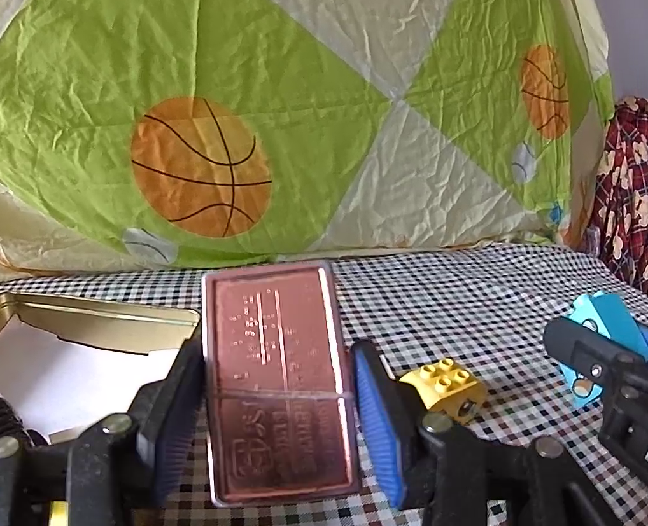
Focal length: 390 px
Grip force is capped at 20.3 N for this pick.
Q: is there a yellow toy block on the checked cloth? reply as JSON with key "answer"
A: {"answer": "yes"}
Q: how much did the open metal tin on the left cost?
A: I can't tell the tin's price from a photo.
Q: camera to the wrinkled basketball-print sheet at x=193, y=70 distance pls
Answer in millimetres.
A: approximately 350 millimeters
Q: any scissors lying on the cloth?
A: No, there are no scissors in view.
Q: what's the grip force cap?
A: 20.3 N
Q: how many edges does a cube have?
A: A cube has 12 edges.
